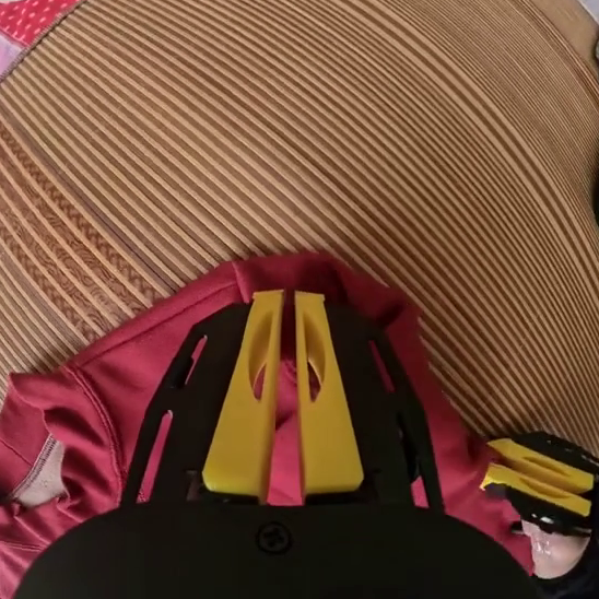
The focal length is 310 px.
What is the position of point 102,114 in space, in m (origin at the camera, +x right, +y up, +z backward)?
(-0.145, 0.138, -0.175)

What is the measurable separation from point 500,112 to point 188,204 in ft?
0.963

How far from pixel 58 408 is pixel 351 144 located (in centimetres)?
27.8

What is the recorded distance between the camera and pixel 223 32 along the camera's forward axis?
187 mm

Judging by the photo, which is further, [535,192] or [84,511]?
[535,192]

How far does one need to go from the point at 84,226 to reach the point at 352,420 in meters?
0.204

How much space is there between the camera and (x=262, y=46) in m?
0.192

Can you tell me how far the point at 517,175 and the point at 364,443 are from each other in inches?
11.33

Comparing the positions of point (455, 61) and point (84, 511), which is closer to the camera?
point (84, 511)

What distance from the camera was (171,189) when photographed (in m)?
0.185

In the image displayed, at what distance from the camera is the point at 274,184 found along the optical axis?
195 mm

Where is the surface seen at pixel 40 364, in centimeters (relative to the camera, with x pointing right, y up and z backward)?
(-18.3, -4.7, -16.9)

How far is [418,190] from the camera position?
0.212 meters

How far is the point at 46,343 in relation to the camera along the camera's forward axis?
170 mm

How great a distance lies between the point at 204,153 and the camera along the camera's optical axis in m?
0.187

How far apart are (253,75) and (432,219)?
172 mm

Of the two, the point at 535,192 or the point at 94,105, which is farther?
the point at 535,192

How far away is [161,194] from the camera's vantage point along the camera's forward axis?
18.4 cm

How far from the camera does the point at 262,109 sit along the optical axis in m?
0.194

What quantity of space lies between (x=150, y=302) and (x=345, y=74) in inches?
8.70

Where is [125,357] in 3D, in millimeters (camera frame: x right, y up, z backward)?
(-110, -37, -174)
